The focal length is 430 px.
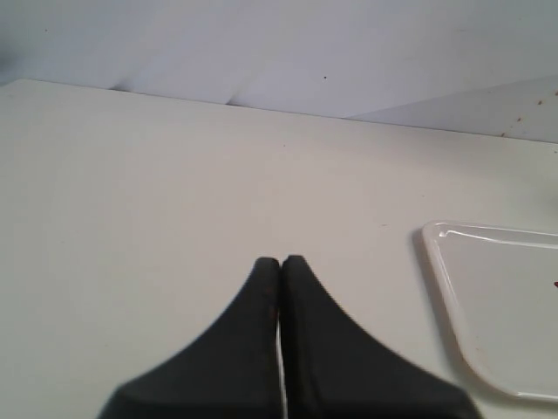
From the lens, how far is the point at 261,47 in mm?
601

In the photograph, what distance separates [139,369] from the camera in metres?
0.27

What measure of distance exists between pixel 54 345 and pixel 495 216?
42.3 cm

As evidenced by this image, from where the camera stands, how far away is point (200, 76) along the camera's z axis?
64.0cm

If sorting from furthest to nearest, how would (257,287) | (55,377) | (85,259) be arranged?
(85,259) → (55,377) → (257,287)

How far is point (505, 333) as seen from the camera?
326 millimetres

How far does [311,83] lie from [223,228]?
31.0cm

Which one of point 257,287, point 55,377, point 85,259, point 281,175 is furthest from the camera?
point 281,175

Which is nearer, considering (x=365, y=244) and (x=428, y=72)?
(x=365, y=244)

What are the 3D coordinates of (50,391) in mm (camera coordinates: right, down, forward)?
(-134, 119, 256)

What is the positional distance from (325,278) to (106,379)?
17.6cm

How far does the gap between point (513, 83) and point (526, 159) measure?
0.11m

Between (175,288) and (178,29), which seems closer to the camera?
(175,288)

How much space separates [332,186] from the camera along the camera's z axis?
48.3cm

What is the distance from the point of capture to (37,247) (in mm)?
359

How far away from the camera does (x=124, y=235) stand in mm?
382

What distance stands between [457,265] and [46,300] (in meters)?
0.34

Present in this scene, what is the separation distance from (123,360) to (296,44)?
1.506 feet

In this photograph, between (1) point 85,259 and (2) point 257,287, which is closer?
(2) point 257,287

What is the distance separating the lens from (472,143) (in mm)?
611

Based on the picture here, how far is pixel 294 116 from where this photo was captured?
647mm

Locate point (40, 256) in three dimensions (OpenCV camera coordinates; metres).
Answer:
(-0.192, 0.053, 0.351)

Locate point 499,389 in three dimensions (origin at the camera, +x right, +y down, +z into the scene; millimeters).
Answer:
(143, 129, 279)
